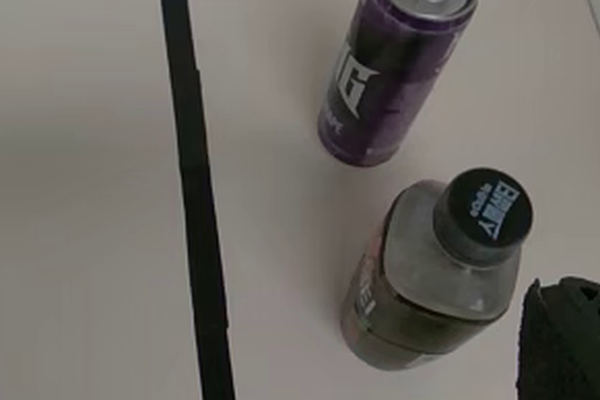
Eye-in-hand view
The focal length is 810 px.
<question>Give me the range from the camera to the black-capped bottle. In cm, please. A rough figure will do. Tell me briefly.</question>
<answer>Somewhere near 37 centimeters.</answer>
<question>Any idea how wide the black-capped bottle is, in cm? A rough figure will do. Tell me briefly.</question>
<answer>roughly 7 centimeters</answer>
